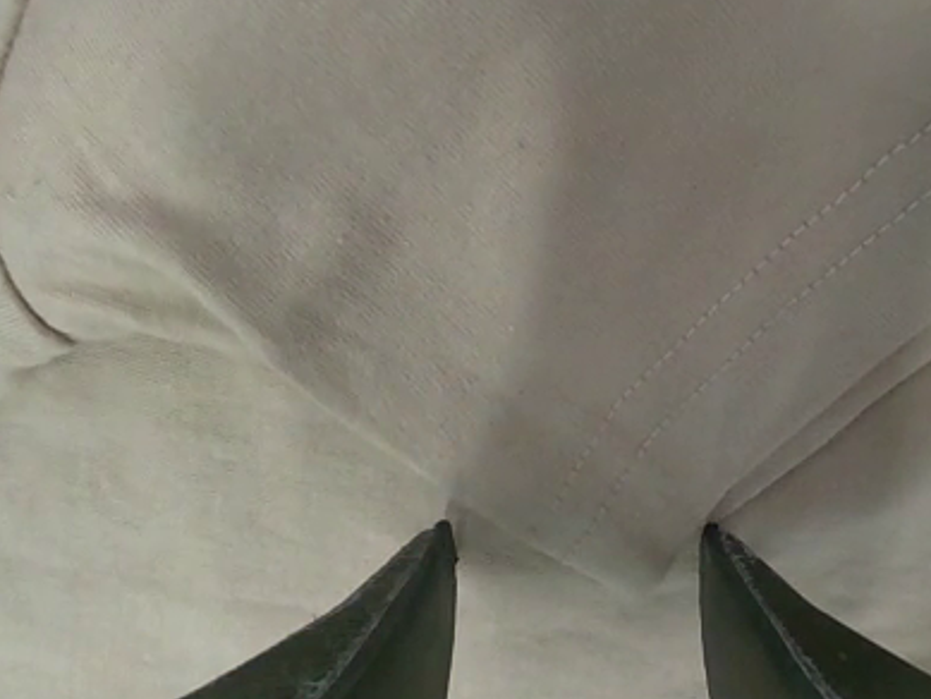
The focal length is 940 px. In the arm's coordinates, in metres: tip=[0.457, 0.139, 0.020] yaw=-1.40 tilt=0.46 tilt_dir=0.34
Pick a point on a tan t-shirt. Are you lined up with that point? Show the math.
Tan t-shirt: pixel (869, 207)
Going straight down, the gripper lands at: (574, 554)
Offset right in the image ≈ 0.039 m
Offset up in the image ≈ 0.056 m
Image right, in the arm's axes = (cos(yaw), sin(yaw)) = (cos(-1.40), sin(-1.40)) = (0.170, -0.985)
Image up, in the arm's axes = (-sin(yaw), cos(yaw)) = (0.985, 0.170)
Move = offset right × image right + offset up × image up = 0.039 × (0.170, -0.985) + 0.056 × (0.985, 0.170) = (0.062, -0.029) m
Goal = tip + move = (0.457, 0.139) + (0.062, -0.029) = (0.519, 0.110) m
Length of the move = √(0.062² + (-0.029)²) = 0.068 m
Lined up (within 0.02 m)? 0.068 ≥ 0.02, so no
